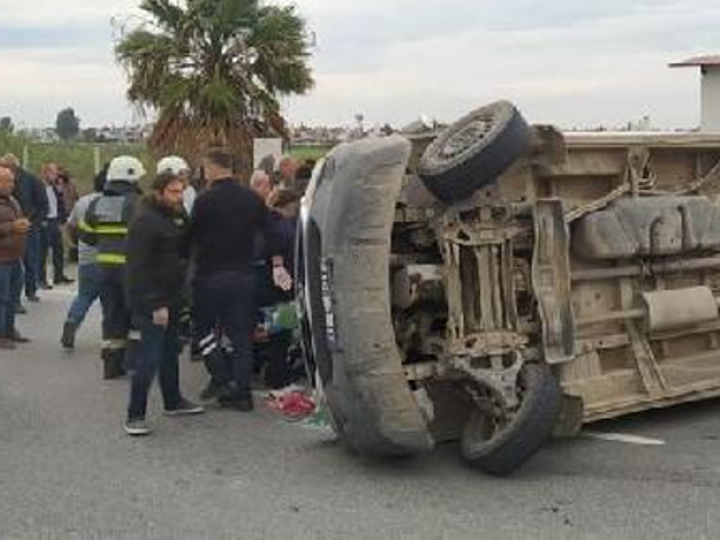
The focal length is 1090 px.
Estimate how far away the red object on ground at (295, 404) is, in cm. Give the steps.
Opposite edges: (269, 405), (313, 399)
Real size ≈ 28.1 cm
Apparent size = √((313 - 269)² + (405 - 399)²) = 44 px
Distance from the camera = focal length · real size / apparent size = 1090 · 28.1 / 44 = 696.1 cm
